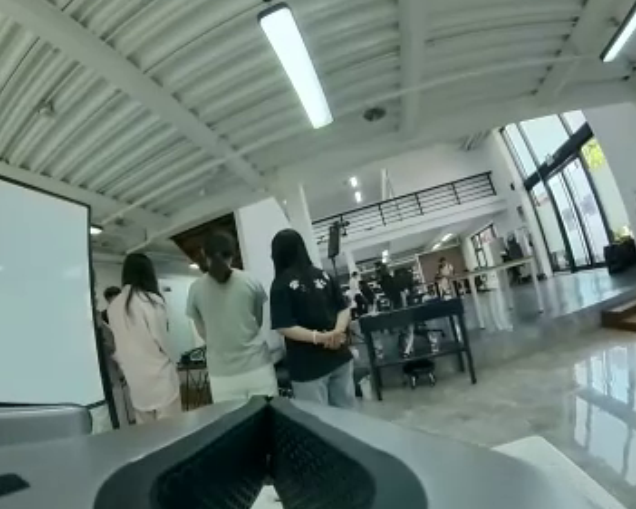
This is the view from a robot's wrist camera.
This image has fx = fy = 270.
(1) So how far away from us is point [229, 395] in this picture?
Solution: about 127.6 centimeters
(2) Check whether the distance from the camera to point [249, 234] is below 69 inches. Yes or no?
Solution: no
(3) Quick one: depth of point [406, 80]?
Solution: about 217.2 centimeters
